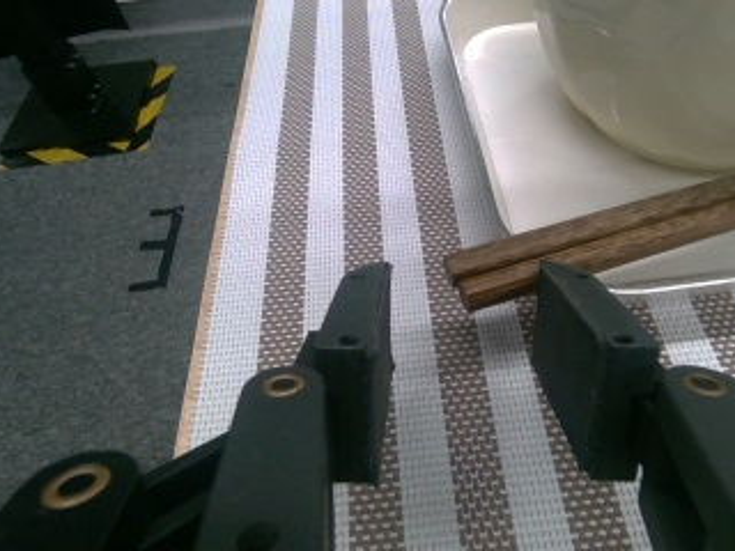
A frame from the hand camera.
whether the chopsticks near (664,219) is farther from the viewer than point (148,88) No.
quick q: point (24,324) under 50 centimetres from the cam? No.
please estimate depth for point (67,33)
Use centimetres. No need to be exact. Roughly 138 centimetres.
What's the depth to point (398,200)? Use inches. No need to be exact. Roughly 6 inches.
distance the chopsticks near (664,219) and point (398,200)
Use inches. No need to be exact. Roughly 3 inches.
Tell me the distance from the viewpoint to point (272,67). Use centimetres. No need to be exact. Roughly 21 centimetres.
